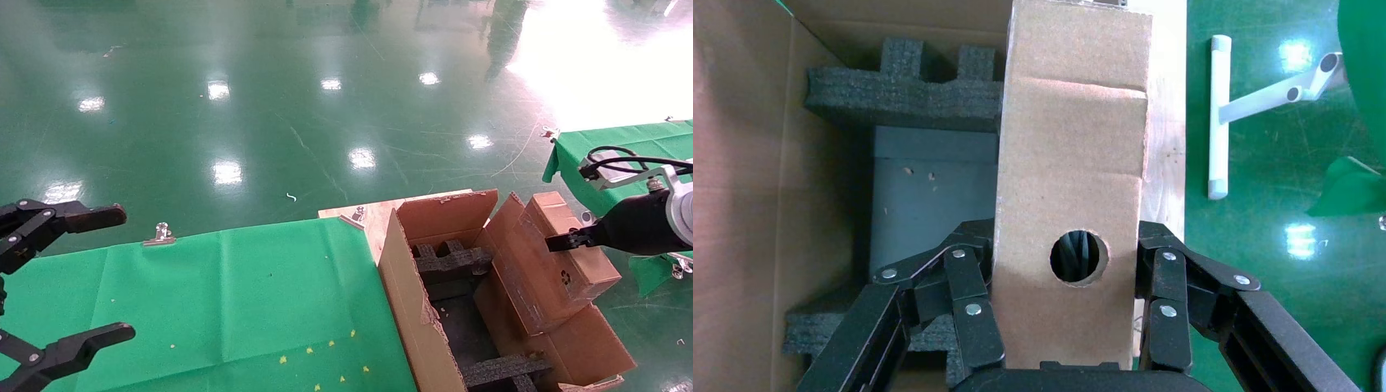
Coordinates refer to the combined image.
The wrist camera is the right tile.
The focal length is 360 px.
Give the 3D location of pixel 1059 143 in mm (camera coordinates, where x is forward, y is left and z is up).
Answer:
(122, -7, 18)

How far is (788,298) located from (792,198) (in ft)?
0.327

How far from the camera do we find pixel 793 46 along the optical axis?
35.1cm

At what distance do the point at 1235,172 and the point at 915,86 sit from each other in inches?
47.23

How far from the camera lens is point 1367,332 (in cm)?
134.8

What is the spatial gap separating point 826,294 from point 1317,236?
1.568 m

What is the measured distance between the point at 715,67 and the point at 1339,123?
1.702 metres

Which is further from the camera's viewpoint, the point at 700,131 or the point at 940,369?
the point at 940,369

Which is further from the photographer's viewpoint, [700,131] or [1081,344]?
[700,131]

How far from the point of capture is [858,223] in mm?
475

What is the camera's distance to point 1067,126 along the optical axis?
4.79 inches

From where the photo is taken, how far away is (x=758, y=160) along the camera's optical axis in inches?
12.09

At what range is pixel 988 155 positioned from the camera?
471mm

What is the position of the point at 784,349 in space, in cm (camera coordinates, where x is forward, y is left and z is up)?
(34.6, 24.9, -15.0)

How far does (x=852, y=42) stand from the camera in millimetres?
396

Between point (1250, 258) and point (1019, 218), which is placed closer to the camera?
point (1019, 218)

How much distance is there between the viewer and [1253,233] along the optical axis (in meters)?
1.279
